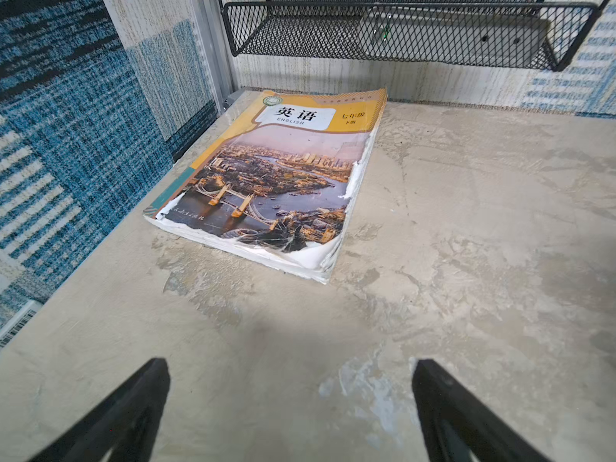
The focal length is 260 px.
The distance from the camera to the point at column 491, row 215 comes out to 22.9 centimeters.
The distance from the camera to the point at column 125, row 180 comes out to 30.1 centimeters.
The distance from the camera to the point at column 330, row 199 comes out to 22.6 centimeters.
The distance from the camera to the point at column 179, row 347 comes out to 16.8 centimeters.
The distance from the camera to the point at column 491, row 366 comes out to 15.8 centimeters.
